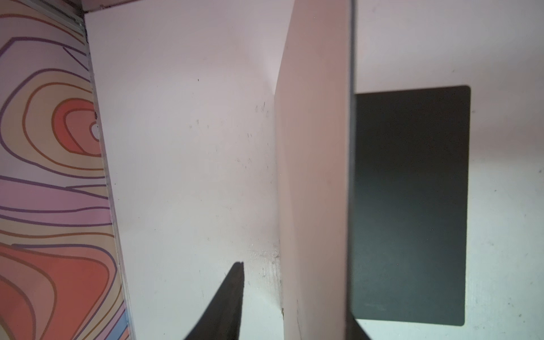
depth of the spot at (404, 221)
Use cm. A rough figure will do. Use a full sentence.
From where the picture was taken, the spot at (404, 221) is about 26 cm away.

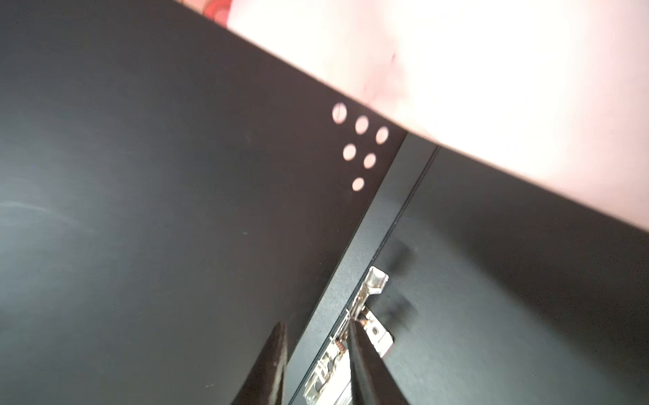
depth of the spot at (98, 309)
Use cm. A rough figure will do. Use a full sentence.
From where the picture was taken, the spot at (98, 309) is about 12 cm away.

